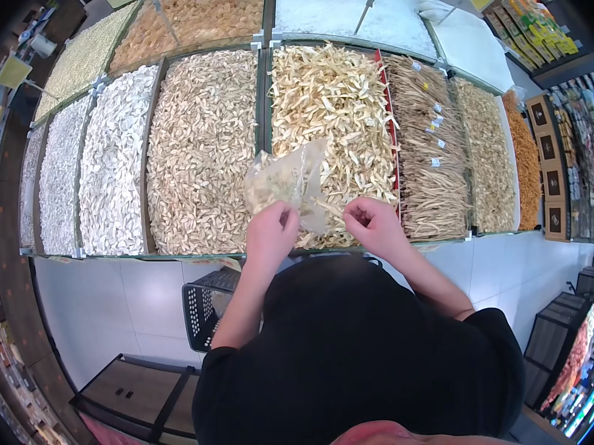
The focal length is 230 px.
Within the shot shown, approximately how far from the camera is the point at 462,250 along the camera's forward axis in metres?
1.59

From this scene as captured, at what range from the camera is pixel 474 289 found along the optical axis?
167.3cm

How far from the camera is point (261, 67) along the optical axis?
695 mm

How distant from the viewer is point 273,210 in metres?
0.38

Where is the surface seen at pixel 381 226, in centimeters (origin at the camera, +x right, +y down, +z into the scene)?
(13.3, 0.5, 34.7)

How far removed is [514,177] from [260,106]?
1207 mm

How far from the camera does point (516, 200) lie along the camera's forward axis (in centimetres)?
73.3

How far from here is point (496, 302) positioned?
5.539 ft

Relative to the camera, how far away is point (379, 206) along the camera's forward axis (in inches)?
13.78

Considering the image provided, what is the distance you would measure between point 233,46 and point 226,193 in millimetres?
584

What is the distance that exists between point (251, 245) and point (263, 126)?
47.8 centimetres

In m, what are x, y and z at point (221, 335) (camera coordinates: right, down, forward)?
(-0.147, 0.218, 0.387)

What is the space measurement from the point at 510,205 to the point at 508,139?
33.2 centimetres

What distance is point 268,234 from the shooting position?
369mm

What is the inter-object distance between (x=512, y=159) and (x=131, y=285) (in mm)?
2532

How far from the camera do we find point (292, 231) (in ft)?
1.27

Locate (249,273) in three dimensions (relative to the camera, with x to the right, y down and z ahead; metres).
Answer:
(-0.082, 0.086, 0.380)
